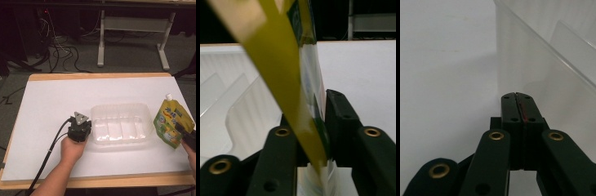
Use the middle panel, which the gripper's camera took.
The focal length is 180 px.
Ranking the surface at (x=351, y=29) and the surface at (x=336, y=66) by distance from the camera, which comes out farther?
the surface at (x=351, y=29)

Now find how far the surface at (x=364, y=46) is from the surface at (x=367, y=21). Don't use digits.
one hundred thirty-two centimetres

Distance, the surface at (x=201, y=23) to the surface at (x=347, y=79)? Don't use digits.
one hundred fifty-seven centimetres

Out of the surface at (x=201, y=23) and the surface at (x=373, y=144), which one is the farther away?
the surface at (x=201, y=23)

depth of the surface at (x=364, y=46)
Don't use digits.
forty-one centimetres

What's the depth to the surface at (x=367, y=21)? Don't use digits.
one hundred fifty-three centimetres

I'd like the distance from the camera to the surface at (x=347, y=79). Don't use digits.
thirty-two centimetres

